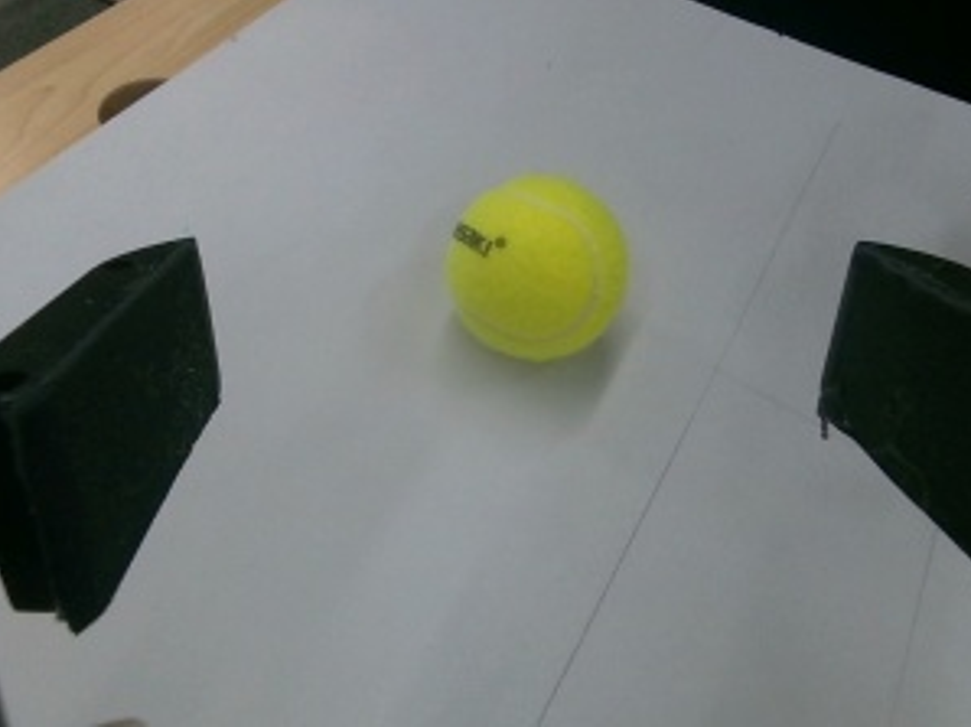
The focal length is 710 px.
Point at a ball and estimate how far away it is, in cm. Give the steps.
Pixel: (536, 265)
Edges: (537, 174), (537, 360)
Size in the image = 360 - 174 = 186 px
True size ≈ 6.5 cm
Depth = focal length × true size / size in the image = 710 × 6.5 / 186 = 24.8 cm
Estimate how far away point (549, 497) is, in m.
0.248
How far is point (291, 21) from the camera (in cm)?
39.2
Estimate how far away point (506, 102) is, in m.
0.368
